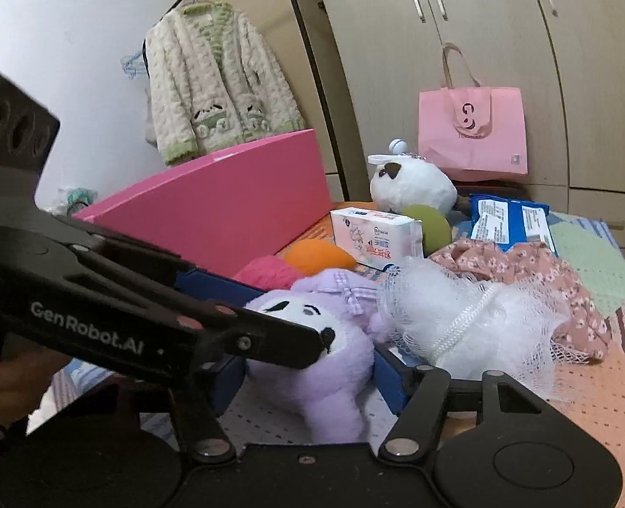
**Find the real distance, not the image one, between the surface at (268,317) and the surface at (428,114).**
roughly 91.7 cm

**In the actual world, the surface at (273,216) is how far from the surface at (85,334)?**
roughly 26.2 cm

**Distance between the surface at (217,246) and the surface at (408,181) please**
roughly 17.3 cm

